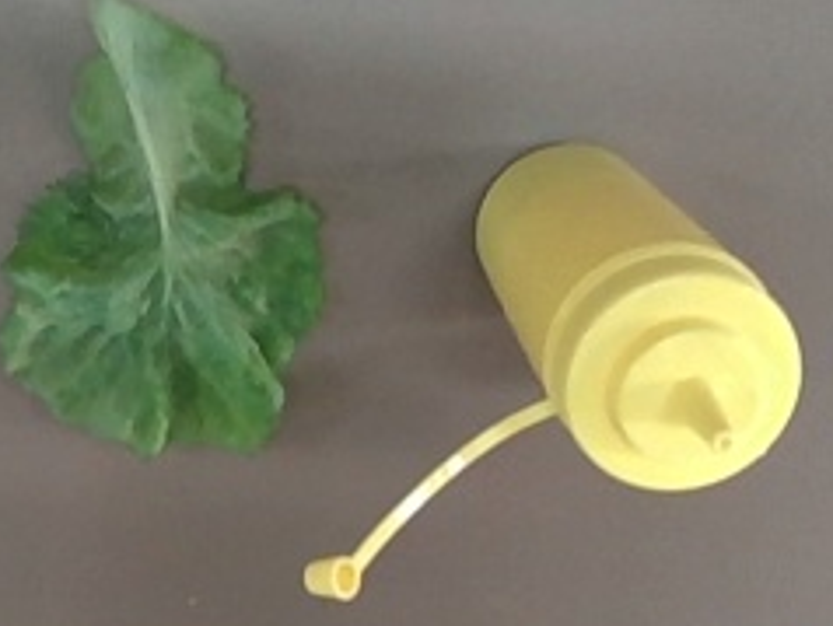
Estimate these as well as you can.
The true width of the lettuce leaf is eleven centimetres.
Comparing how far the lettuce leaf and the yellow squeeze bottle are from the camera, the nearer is the yellow squeeze bottle.
